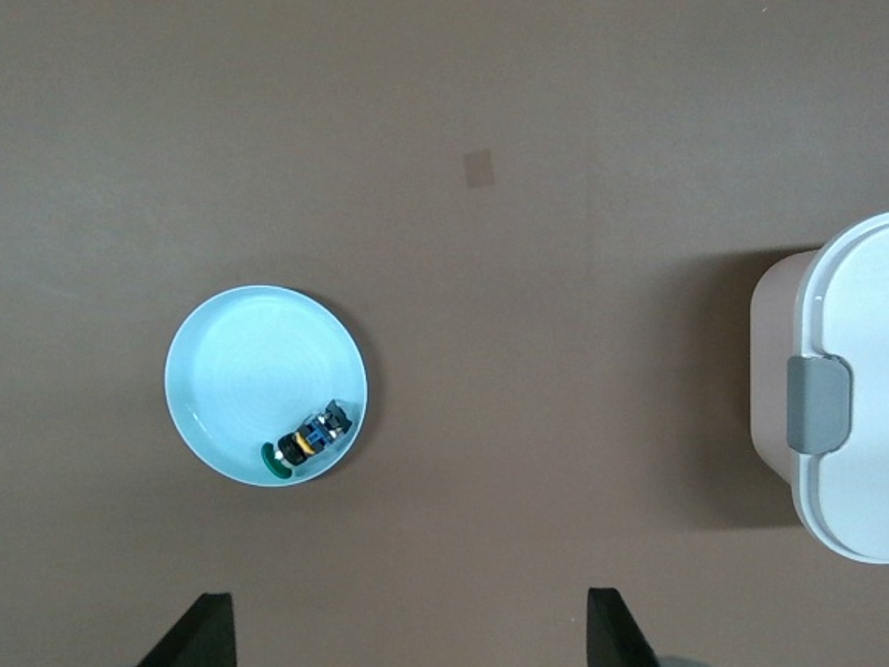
Operator: Compute the depth of the green cap near column 272, row 460 in camera coordinates. Use centimetres. Number only.
Robot: 53.4
Operator: Compute the depth of the box near column 882, row 402 in camera coordinates. Use centimetres. Number only.
Robot: 38.0
Operator: Compute the depth of the light blue plate near column 239, row 363 in camera coordinates. Use centimetres. Number only.
Robot: 55.1
Operator: What does the light blue plate near column 239, row 363 measure across (centimetres)? Number only.
Robot: 18.6
